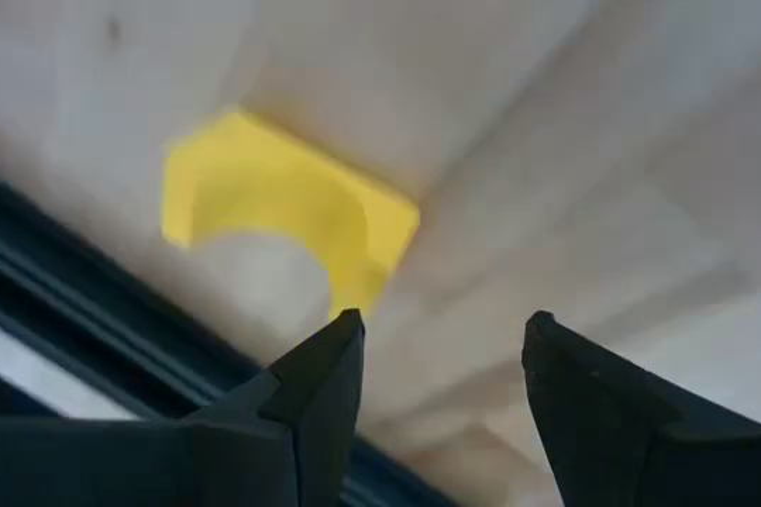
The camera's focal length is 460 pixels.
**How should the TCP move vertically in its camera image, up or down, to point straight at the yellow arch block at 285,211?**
up

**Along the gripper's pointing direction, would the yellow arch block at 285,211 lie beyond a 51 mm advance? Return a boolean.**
false

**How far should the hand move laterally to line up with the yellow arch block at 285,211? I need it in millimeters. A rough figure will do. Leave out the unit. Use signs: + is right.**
-44

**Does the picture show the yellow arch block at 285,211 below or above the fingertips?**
above

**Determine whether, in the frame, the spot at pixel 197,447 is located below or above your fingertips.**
below

